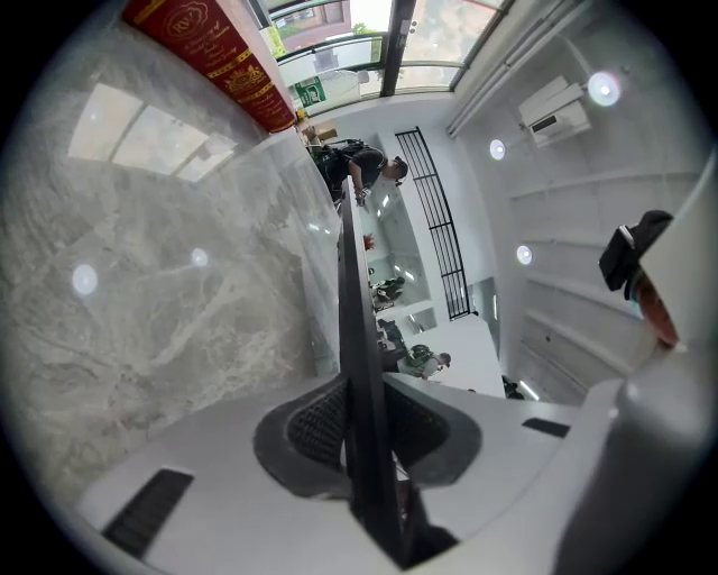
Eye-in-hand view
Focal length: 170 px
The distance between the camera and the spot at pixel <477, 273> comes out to 5.5 metres.
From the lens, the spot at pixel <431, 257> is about 5.1 metres away.
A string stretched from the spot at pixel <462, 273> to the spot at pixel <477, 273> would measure 0.8 metres.
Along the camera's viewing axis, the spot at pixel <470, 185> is 4.7 metres out.
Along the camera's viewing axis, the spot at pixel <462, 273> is 5.3 metres out.
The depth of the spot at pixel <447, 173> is 4.6 metres.
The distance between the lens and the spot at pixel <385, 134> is 4.1 metres.
